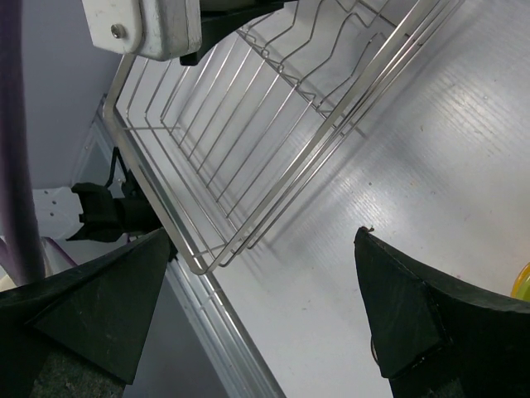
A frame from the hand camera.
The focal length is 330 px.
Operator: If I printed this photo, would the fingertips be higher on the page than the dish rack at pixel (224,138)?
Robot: No.
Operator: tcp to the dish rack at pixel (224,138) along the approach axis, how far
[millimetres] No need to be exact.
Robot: Around 298 mm.
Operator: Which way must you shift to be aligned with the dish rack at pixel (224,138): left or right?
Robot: Left.
